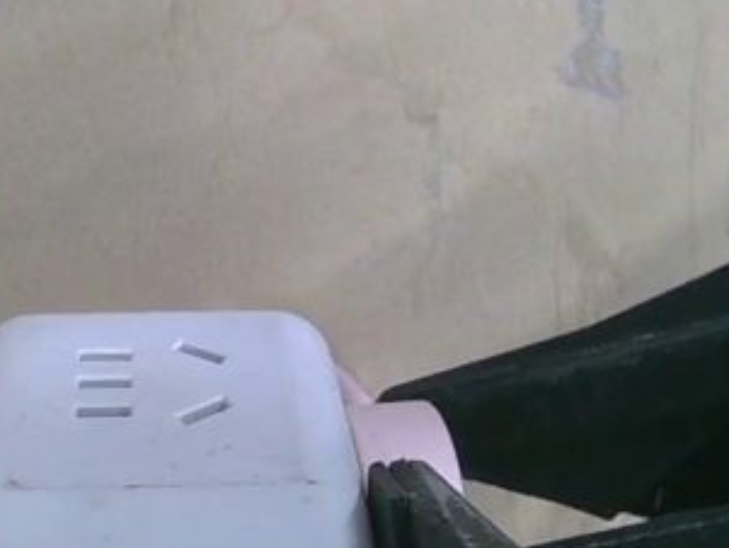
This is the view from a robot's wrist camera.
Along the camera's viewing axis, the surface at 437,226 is 31.4 cm out.
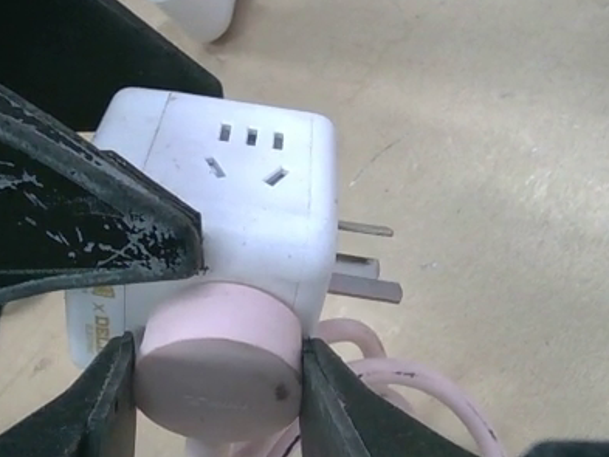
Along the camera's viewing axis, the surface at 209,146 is 15.2 cm out.
